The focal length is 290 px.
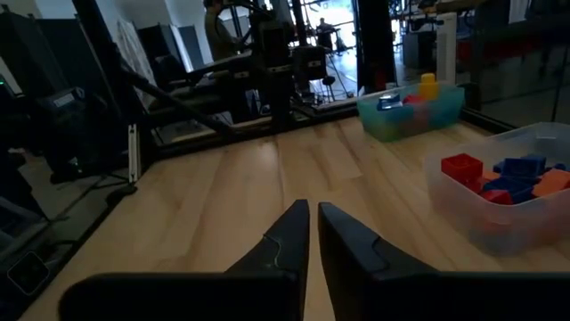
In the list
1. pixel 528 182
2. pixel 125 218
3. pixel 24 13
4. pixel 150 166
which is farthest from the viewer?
pixel 24 13

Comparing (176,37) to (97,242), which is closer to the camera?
(97,242)

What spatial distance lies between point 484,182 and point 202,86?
104.9cm

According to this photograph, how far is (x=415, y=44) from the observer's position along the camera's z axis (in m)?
3.94

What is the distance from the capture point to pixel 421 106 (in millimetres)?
545

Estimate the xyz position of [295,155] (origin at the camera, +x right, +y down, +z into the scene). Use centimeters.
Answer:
(1.5, -1.4, 60.9)

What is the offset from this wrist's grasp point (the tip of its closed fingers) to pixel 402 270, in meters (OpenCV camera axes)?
(0.013, 0.003, -0.050)

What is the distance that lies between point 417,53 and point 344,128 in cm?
390.8

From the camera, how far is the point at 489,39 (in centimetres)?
234.7

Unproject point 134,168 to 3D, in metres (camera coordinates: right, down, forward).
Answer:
(-0.363, 0.015, 0.679)

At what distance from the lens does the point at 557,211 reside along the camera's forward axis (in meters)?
0.26

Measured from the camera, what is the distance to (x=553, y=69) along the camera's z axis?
3.26 m

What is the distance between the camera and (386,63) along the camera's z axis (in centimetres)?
353.8

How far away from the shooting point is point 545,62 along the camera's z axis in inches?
131.86

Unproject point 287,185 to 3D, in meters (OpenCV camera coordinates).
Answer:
(-0.002, 0.039, 0.503)

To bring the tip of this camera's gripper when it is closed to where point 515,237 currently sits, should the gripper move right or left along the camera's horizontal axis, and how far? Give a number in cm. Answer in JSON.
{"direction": "right", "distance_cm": 20.1}

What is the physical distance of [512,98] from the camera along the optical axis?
285.8 centimetres

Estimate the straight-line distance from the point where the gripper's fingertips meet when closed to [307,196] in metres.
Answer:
0.35

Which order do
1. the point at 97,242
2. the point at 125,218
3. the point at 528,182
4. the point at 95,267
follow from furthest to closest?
1. the point at 125,218
2. the point at 97,242
3. the point at 95,267
4. the point at 528,182

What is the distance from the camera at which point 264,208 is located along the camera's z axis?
0.45 metres

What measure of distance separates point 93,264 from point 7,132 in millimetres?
492

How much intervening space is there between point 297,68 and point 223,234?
0.32 m

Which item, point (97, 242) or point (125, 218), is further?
point (125, 218)

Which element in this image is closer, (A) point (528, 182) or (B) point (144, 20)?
(A) point (528, 182)

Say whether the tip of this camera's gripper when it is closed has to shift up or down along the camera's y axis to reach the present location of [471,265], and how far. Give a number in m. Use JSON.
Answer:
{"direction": "down", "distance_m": 0.082}

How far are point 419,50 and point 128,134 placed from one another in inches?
162.62

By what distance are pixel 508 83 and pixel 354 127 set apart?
354.8 centimetres
